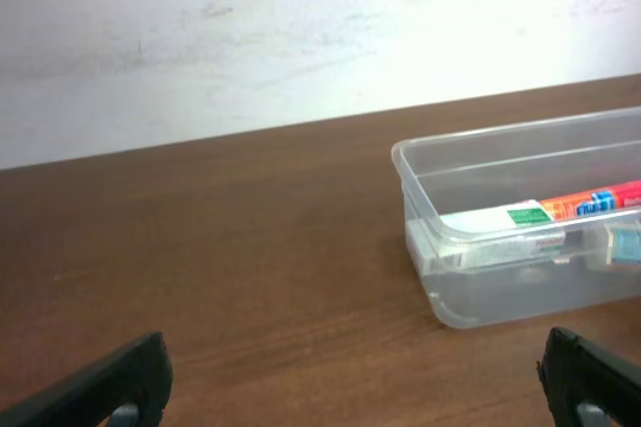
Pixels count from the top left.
**Question:** sideways offset the container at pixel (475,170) vs gripper
I need it in inches. Number only. Positive means right.
**Answer:** +3.9

**Question:** How far forward along the gripper's axis does the container sit relative to the gripper's fingertips, in inches? Number only.
**Answer:** 9.6

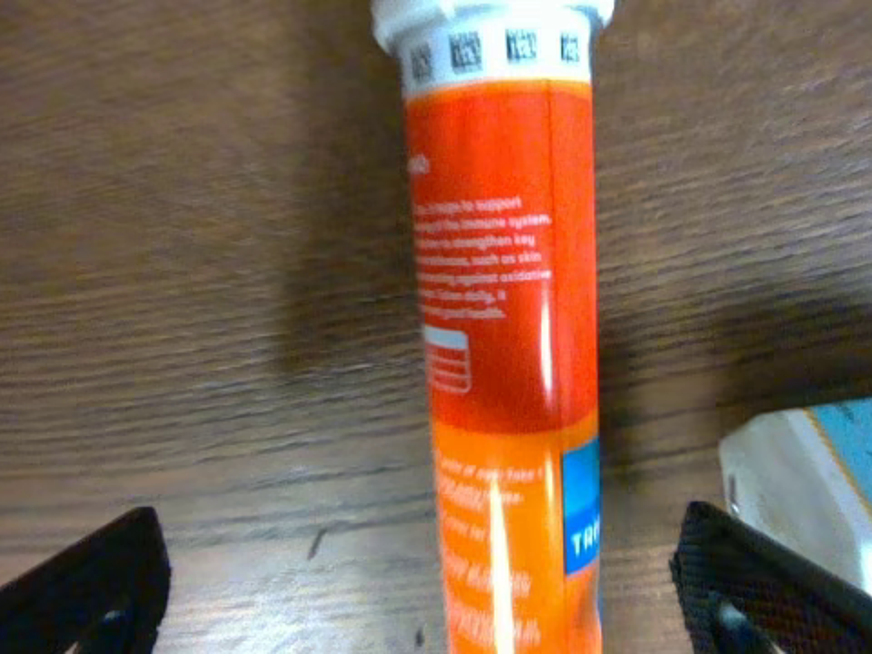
**Question:** sideways offset the container at pixel (491,55) vs gripper
I need it in inches. Number only. Count right as positive.
**Answer:** +0.4

**Question:** How far forward along the gripper's axis does the container at pixel (491,55) sit relative to the gripper's fingertips, in inches? Number only.
**Answer:** 0.5

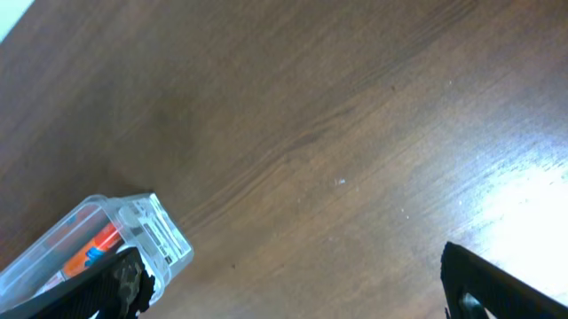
**Question:** sideways offset the container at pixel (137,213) vs gripper
I need it in inches. Number only. Positive means right.
**Answer:** -6.9

**Question:** How far forward along the gripper's axis does the container sit relative to the gripper's fingertips, in inches? Number only.
**Answer:** 8.4

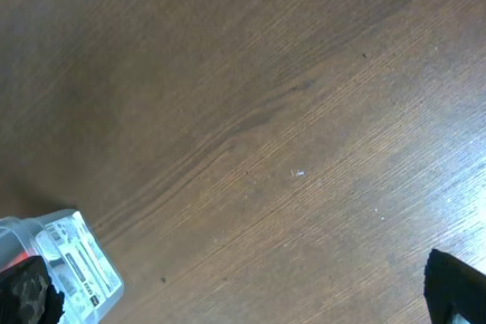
**Question:** sideways offset the container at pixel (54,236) vs gripper
I need it in inches. Number only. Positive means right.
**Answer:** -6.3

**Question:** How far forward along the gripper's axis does the container sit relative to the gripper's fingertips, in inches? Number only.
**Answer:** 7.7

